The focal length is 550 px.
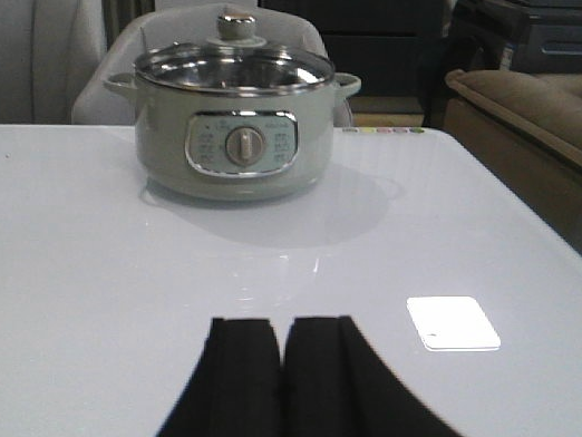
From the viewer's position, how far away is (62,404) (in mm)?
370

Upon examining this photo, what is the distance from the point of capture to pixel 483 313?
18.92 inches

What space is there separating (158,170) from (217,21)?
0.186 m

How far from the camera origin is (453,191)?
0.709 meters

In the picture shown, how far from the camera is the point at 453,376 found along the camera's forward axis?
412 mm

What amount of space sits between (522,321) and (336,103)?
0.325 metres

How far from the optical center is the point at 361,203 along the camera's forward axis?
66.5cm

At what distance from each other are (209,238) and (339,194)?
0.627 ft

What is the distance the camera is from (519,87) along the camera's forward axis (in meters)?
1.468

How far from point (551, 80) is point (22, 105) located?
1.494 m

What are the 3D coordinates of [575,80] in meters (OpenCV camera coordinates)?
(0.837, -0.406, 1.647)

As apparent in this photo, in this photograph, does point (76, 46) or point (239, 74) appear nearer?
point (239, 74)

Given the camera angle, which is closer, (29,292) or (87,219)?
(29,292)

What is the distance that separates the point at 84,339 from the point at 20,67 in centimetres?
119.5

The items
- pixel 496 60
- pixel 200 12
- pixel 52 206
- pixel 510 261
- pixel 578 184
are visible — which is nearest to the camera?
pixel 510 261

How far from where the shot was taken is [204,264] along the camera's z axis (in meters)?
0.524

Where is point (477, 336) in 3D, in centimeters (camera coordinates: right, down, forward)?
(15.1, 9.5, 45.4)

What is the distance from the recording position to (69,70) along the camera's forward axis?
133.7 cm

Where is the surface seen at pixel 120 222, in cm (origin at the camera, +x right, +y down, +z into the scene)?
(-18.5, 0.4, 59.3)

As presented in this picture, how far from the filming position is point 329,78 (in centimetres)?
62.4

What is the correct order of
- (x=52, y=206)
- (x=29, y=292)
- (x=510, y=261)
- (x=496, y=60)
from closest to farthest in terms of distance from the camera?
1. (x=29, y=292)
2. (x=510, y=261)
3. (x=52, y=206)
4. (x=496, y=60)

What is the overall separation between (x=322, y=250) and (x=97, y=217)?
0.250 metres

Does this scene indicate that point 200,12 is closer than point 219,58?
No
